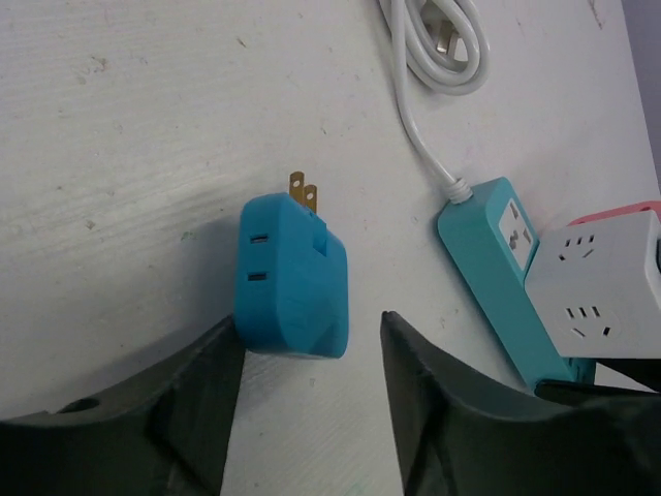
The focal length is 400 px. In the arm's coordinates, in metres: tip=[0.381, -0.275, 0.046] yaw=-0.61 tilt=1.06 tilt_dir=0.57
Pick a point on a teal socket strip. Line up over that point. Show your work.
Teal socket strip: pixel (485, 258)
Spot straight below the gripper: (314, 317)
Offset right in the image ≈ 0.121 m
Offset up in the image ≈ 0.029 m
Image right, in the arm's axes = (cos(yaw), sin(yaw)) = (cos(-0.61), sin(-0.61)) = (0.820, -0.573)
Image up, in the arm's axes = (-sin(yaw), cos(yaw)) = (0.573, 0.820)
Move = offset right × image right + offset up × image up = 0.121 × (0.820, -0.573) + 0.029 × (0.573, 0.820) = (0.116, -0.046) m
New position = tip + move = (0.381, -0.275) + (0.116, -0.046) = (0.497, -0.321) m
Length of the move = √(0.116² + (-0.046)²) = 0.125 m
Lined up to begin with (within 0.02 m)? 0.125 ≥ 0.02, so no
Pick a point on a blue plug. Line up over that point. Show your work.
Blue plug: pixel (294, 274)
Spot straight below the gripper: (314, 317)
Offset right in the image ≈ -0.014 m
Offset up in the image ≈ 0.015 m
Image right, in the arm's axes = (cos(yaw), sin(yaw)) = (cos(-0.61), sin(-0.61)) = (0.820, -0.573)
Image up, in the arm's axes = (-sin(yaw), cos(yaw)) = (0.573, 0.820)
Move = offset right × image right + offset up × image up = -0.014 × (0.820, -0.573) + 0.015 × (0.573, 0.820) = (-0.003, 0.020) m
New position = tip + move = (0.381, -0.275) + (-0.003, 0.020) = (0.378, -0.255) m
Length of the move = √((-0.003)² + 0.020²) = 0.02022 m
Lined up to begin with (within 0.02 m)? 0.02022 ≥ 0.02, so no
